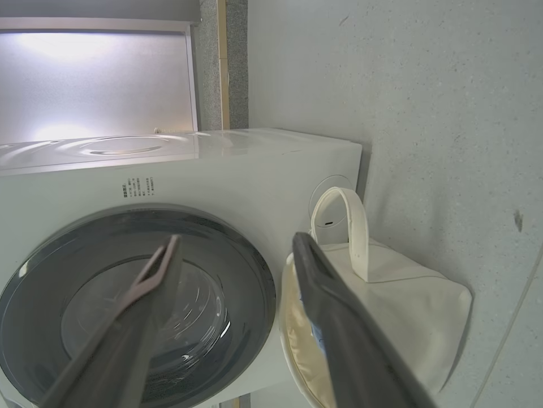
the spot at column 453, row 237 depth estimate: 461 millimeters
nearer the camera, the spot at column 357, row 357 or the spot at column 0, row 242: The spot at column 357, row 357
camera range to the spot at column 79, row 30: 992 millimeters
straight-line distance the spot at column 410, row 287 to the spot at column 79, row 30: 1375 millimeters
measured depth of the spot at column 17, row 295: 338 millimeters
